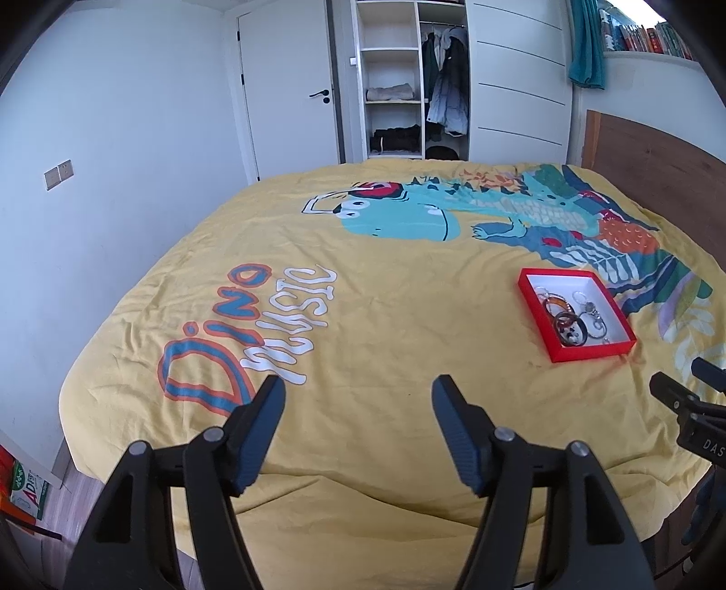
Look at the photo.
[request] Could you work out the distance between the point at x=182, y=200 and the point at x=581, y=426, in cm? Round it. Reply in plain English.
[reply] From the point at x=182, y=200 to the point at x=581, y=426 it is 213cm.
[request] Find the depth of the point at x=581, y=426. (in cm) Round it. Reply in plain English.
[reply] In camera coordinates, the point at x=581, y=426 has a depth of 26cm.
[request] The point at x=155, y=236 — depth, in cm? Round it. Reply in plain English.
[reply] The point at x=155, y=236 has a depth from the camera of 132cm.
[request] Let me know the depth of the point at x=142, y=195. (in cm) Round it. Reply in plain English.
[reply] From the lens, the point at x=142, y=195 is about 115cm away.
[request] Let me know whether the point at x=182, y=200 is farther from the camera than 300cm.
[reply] no
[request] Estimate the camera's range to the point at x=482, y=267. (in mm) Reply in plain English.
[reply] The point at x=482, y=267 sits 544mm from the camera.
